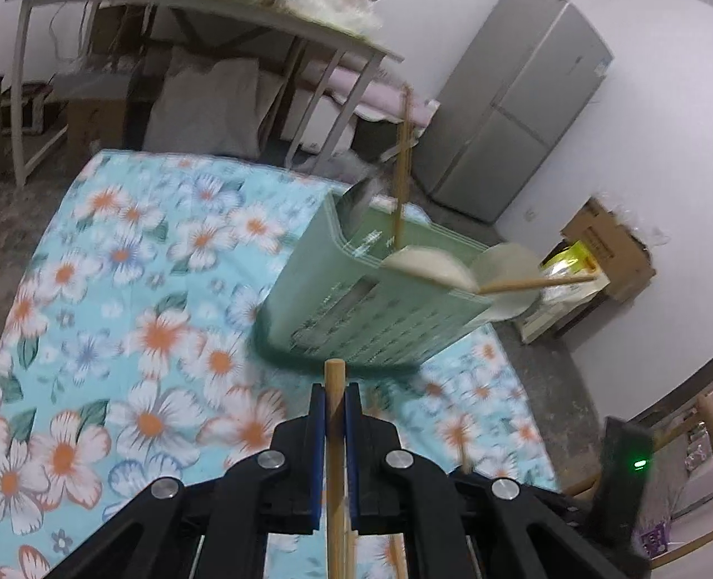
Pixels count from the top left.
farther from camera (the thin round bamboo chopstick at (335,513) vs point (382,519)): the thin round bamboo chopstick at (335,513)
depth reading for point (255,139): 141 cm
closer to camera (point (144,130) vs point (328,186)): point (328,186)
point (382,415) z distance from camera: 29 cm
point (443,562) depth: 4 cm
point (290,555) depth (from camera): 17 cm
